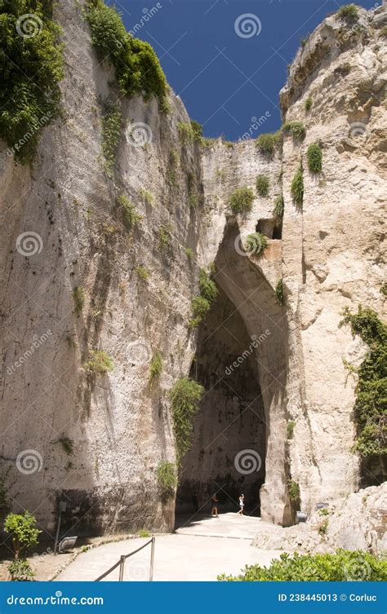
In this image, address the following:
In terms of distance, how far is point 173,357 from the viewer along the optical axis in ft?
59.5

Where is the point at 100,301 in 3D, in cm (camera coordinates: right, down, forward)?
(-259, -16, 1467)

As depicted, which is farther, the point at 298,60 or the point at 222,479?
the point at 222,479

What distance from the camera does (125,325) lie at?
15.6 m

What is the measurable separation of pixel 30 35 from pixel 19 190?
3.27 m

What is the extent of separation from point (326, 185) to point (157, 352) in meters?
8.61

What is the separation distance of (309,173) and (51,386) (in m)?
12.4

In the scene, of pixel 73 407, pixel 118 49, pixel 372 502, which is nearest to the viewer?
pixel 372 502

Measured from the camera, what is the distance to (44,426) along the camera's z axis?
40.1 ft

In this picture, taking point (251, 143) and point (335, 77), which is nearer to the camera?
point (335, 77)

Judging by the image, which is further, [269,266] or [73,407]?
[269,266]

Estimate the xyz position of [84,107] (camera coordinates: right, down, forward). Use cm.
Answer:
(-314, -577, 1512)

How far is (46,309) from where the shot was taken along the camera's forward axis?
12578 mm

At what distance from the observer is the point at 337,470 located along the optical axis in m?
15.2

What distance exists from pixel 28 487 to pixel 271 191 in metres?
16.1

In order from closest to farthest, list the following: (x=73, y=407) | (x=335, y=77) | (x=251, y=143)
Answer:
(x=73, y=407)
(x=335, y=77)
(x=251, y=143)

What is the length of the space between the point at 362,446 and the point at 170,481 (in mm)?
5761

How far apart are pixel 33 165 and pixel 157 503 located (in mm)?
10158

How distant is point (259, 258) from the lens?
72.3 ft

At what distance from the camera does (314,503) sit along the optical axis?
15227mm

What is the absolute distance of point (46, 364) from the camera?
12.5m

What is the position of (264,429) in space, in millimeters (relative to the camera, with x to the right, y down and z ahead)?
(3861, 6696, 28672)

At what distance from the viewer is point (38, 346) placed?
40.1 feet
